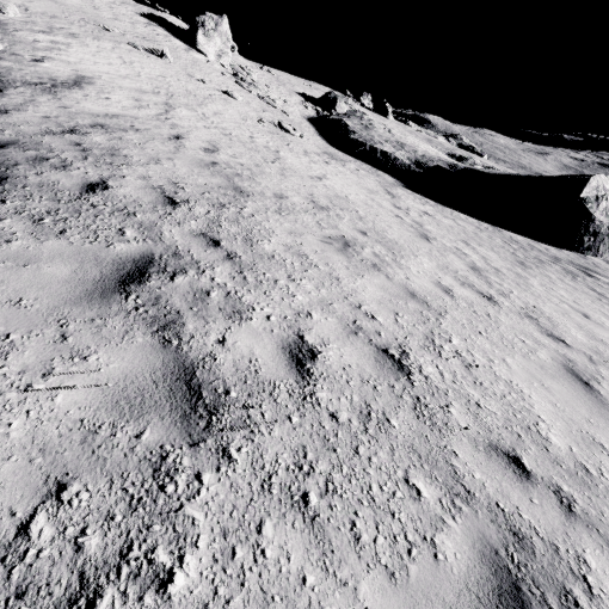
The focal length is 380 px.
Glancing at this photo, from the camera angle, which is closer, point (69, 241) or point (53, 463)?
point (53, 463)

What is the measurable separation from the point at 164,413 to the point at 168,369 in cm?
44

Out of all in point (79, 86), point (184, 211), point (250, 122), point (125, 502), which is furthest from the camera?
point (250, 122)

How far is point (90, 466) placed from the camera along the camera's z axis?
2199mm

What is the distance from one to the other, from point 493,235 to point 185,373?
62.8 feet

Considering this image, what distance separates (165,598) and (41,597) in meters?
0.53

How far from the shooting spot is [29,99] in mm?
8979

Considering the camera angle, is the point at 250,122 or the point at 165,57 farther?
the point at 165,57

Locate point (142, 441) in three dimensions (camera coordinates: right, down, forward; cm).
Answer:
(-103, 87, 243)

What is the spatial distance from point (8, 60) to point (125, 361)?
542 inches

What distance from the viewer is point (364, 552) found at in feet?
7.53

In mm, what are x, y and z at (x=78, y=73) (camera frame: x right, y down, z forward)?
(-7969, -8138, 13073)

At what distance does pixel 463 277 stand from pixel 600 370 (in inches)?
112

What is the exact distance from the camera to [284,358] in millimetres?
3542

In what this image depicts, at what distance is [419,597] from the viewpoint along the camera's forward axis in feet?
7.16

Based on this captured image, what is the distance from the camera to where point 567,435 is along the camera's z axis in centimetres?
398

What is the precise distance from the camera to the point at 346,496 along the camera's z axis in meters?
2.56

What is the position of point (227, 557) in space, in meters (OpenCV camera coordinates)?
(-0.41, 1.33, 2.04)

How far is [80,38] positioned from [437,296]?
20257 mm

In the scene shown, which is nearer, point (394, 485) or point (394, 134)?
point (394, 485)

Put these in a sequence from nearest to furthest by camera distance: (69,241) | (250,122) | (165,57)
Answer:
(69,241)
(250,122)
(165,57)

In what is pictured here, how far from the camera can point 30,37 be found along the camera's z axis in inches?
551

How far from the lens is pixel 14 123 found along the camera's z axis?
6.99 meters
